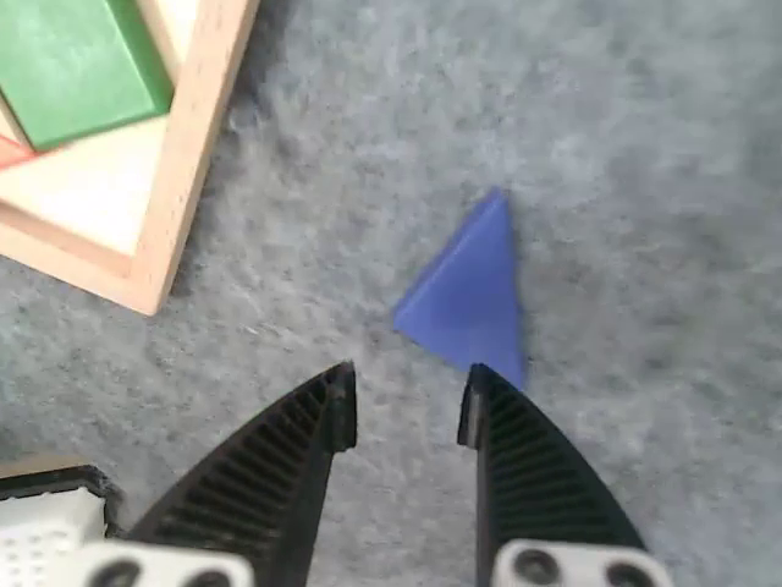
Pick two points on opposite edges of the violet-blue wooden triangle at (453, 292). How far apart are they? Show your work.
True size ~ 2.9 cm
Endpoints: (405, 296), (517, 287)
Size in pixels = sqrt((517 - 405)**2 + (296 - 287)**2) = 112 px
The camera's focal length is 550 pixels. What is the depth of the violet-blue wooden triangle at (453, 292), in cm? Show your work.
Depth = focal length * true size / size in pixels = 550 * 2.9 / 112 = 14.2 cm
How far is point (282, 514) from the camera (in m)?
0.084
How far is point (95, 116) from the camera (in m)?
0.126
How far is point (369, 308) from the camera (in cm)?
15.5
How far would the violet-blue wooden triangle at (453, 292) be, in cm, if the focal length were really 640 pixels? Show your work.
Depth = focal length * true size / size in pixels = 640 * 2.9 / 112 = 16.6 cm
